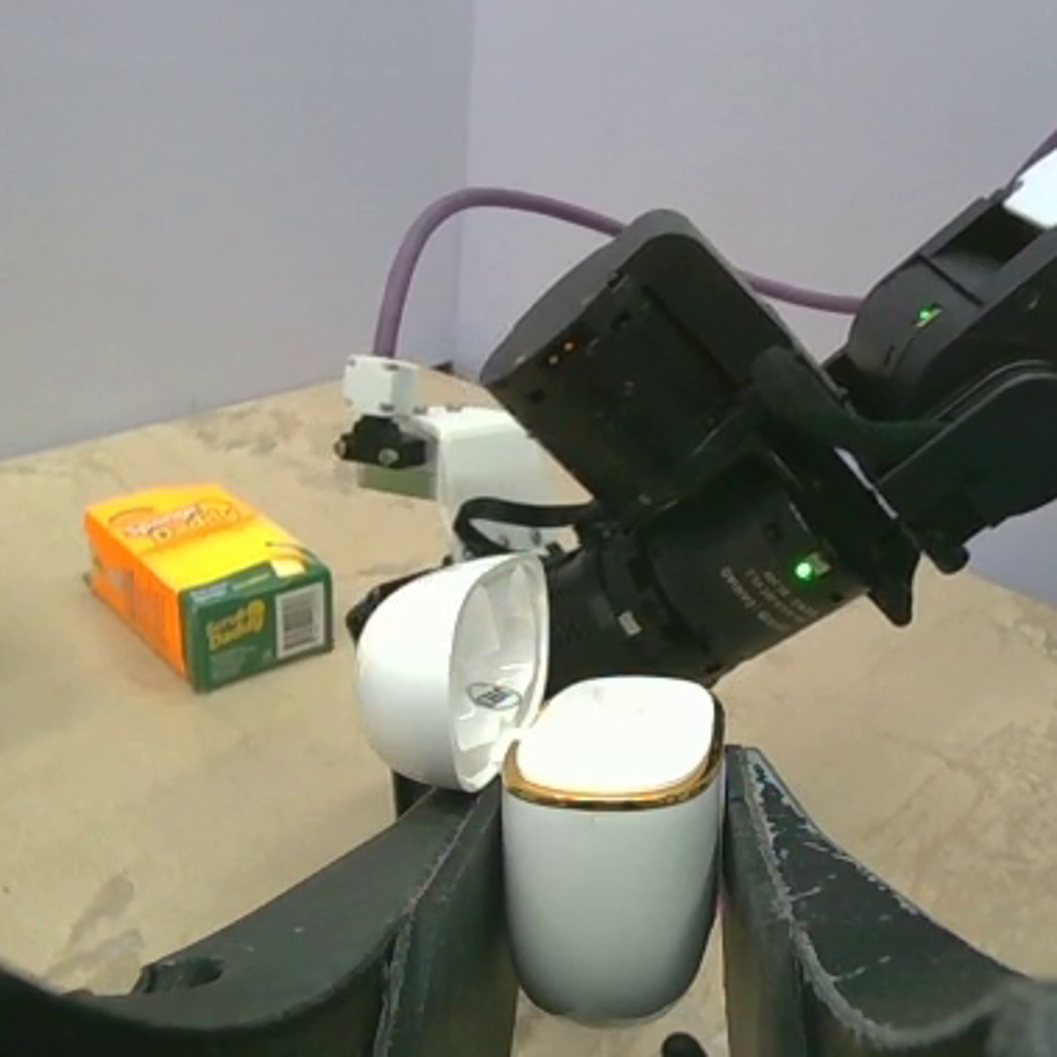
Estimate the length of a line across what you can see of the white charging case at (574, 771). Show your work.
Real size ≈ 5.0 cm
Edge pixels: (448, 568), (695, 966)
Size in the image = √((695 − 448)² + (966 − 568)²) = 468 px
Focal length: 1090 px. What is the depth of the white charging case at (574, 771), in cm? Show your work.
Depth = focal length × real size / size in the image = 1090 × 5.0 / 468 = 11.6 cm
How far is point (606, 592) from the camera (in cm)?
31.5
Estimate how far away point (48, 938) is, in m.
0.37
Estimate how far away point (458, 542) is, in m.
0.36
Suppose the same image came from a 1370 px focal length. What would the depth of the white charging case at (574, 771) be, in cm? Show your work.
Depth = focal length × real size / size in the image = 1370 × 5.0 / 468 = 14.6 cm
